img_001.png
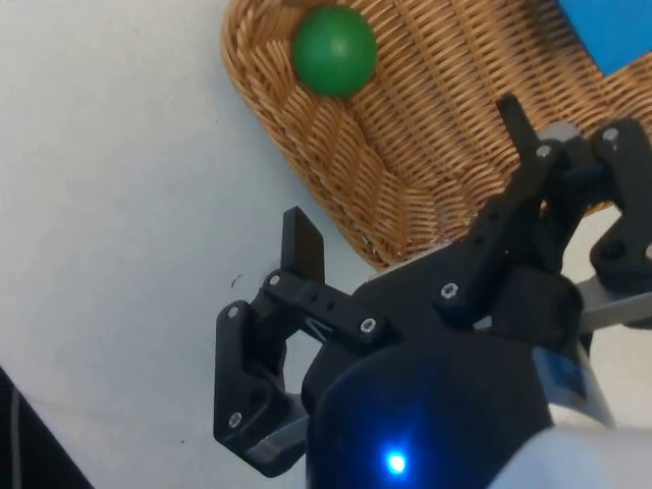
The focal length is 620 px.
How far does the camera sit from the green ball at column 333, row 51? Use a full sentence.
The green ball at column 333, row 51 sits about 31.3 centimeters away.
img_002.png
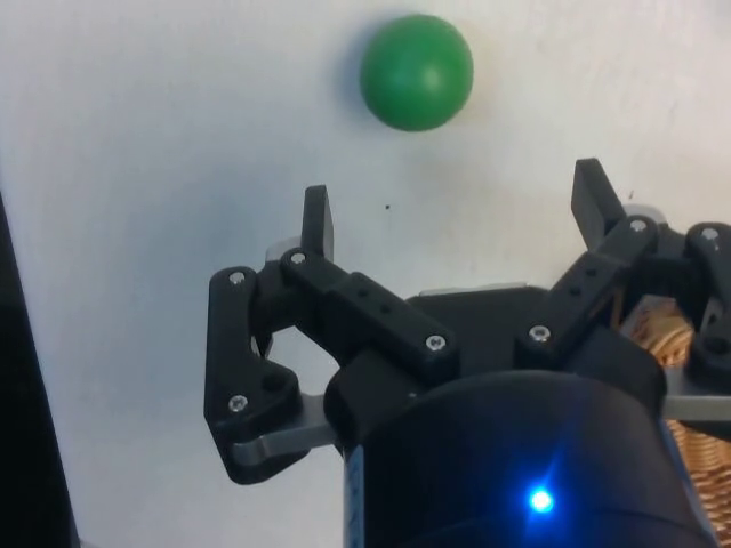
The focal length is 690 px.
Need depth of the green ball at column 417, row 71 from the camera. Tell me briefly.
Depth: 25.2 centimeters.
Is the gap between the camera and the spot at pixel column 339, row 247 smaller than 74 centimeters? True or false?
True
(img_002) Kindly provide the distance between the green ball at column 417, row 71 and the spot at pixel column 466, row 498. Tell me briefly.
My estimate is 18.5 centimeters.
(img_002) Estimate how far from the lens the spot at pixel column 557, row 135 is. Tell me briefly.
Maybe 30.9 centimeters.
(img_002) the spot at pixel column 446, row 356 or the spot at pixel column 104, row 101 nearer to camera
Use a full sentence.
The nearer one is the spot at pixel column 446, row 356.
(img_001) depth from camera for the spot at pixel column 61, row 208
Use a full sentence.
The camera is 43.2 centimeters from the spot at pixel column 61, row 208.
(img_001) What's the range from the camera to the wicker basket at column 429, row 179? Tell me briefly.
Somewhere near 38.7 centimeters.
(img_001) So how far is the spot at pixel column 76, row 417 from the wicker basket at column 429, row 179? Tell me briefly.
40.2 centimeters
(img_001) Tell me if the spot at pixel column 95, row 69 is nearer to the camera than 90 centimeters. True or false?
True
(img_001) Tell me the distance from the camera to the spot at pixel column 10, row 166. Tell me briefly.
About 41.3 centimeters from the camera.
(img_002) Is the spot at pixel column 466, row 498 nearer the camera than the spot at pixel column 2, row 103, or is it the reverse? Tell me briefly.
The spot at pixel column 466, row 498 is nearer.
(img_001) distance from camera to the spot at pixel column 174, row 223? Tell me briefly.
Close to 43.6 centimeters.
